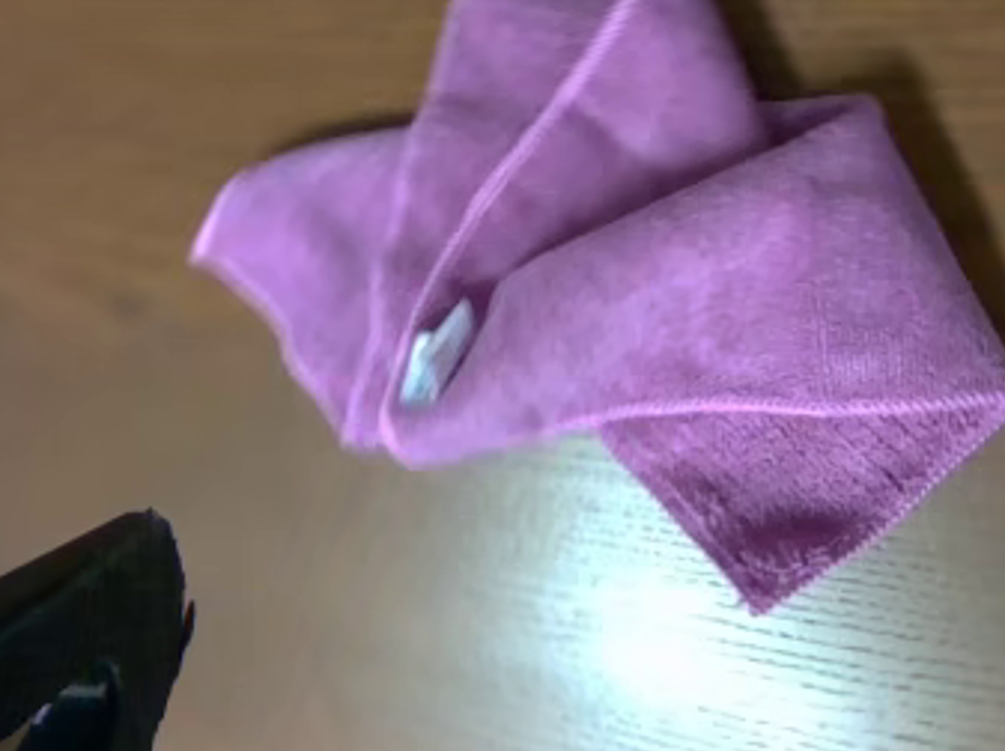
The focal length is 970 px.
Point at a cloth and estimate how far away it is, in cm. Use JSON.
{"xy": [681, 230], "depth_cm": 25.5}
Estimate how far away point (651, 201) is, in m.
0.28
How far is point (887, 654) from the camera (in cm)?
29.1
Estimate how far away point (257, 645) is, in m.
0.38
